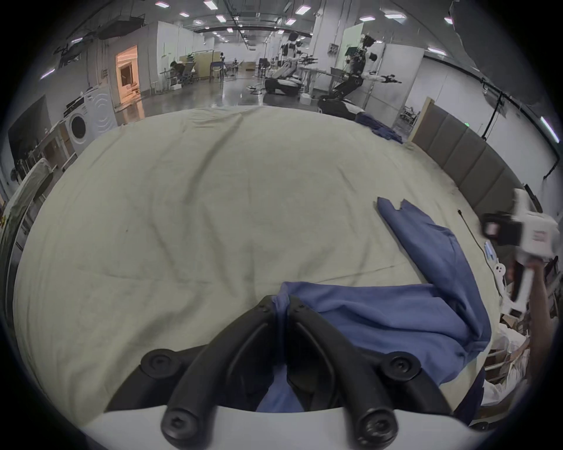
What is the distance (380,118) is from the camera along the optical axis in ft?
7.32

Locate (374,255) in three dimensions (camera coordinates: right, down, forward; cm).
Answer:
(14.5, 4.6, 23.1)

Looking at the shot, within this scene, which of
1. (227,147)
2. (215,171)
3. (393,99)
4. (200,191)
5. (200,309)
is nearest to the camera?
(200,309)

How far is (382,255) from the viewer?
9.17 inches

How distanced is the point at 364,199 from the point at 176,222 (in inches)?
13.25

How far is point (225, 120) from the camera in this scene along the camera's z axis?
470 millimetres

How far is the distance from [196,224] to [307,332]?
7.93 inches

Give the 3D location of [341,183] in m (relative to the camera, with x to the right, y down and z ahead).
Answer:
(0.127, -0.089, 0.329)

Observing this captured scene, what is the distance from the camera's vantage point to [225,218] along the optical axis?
0.750 feet

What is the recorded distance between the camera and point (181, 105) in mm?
2299

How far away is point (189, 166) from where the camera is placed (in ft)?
0.96

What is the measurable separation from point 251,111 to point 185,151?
38.5 centimetres

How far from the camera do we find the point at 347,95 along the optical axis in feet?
9.83

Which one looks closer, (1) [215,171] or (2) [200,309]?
(2) [200,309]

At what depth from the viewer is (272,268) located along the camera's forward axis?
196mm

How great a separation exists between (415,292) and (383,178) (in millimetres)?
326

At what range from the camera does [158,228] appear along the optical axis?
0.20 m

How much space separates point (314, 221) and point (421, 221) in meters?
0.26

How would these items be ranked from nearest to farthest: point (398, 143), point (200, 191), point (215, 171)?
point (200, 191), point (215, 171), point (398, 143)

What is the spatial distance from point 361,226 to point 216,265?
0.23m

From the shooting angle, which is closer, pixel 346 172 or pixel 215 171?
pixel 215 171

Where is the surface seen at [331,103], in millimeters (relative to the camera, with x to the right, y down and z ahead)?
(694, -1700, 1841)

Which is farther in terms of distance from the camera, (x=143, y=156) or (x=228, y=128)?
(x=228, y=128)
